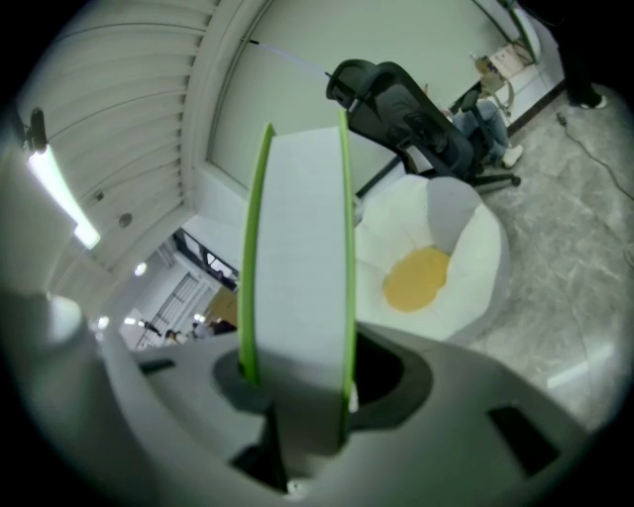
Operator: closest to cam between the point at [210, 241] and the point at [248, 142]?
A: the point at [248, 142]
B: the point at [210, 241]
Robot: A
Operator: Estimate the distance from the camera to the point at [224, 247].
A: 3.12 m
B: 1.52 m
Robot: A
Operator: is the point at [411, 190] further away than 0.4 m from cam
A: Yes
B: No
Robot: A
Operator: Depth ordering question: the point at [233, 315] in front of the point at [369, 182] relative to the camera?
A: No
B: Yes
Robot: A
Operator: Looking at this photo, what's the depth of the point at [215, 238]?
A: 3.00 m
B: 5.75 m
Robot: A
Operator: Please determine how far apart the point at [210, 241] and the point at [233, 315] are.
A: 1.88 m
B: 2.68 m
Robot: A
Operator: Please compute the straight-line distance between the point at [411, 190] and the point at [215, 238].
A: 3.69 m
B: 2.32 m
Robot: A
